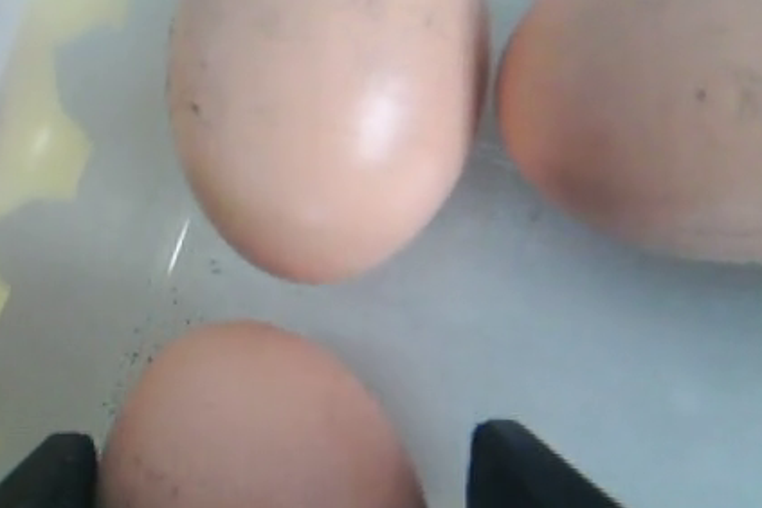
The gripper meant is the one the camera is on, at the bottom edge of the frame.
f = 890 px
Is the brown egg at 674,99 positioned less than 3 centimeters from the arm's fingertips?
Nope

